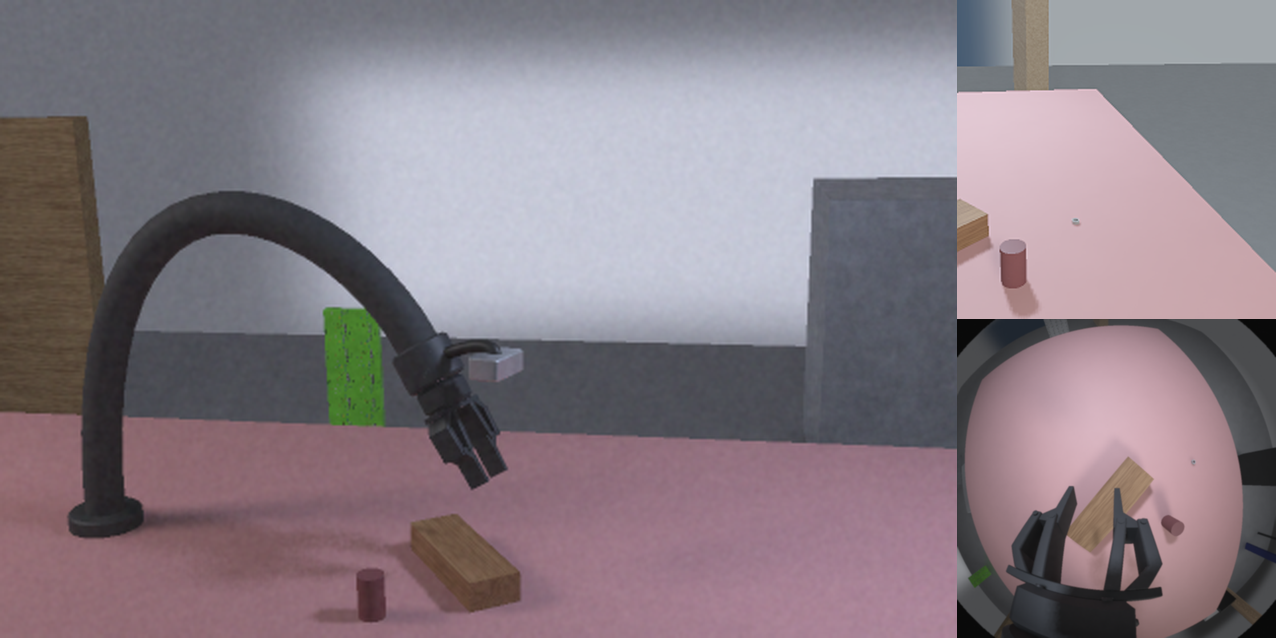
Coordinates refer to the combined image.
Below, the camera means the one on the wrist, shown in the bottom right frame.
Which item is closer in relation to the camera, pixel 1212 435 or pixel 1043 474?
pixel 1043 474

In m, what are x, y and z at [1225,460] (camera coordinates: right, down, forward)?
(0.308, -0.052, 0.253)

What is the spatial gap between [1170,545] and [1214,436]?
30.5 centimetres

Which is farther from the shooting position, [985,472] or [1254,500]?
[1254,500]

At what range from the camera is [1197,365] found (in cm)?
119.6

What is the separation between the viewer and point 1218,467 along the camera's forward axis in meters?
0.250

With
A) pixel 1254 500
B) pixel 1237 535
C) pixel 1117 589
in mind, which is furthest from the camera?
pixel 1254 500

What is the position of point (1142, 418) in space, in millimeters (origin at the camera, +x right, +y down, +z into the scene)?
(54, -125, 237)

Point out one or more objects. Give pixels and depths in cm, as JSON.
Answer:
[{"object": "block", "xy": [1103, 504], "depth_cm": 19.7}, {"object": "cylinder", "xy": [1172, 525], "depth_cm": 19.3}]

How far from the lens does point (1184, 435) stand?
244mm

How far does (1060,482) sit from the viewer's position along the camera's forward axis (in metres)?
0.225

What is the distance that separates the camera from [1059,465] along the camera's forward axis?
225 millimetres

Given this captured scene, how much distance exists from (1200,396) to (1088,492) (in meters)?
0.402

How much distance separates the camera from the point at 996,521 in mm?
210

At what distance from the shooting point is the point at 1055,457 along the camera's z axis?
225 mm

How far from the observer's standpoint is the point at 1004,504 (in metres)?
0.214

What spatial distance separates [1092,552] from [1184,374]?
0.553m

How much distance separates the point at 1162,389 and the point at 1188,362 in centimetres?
24.2
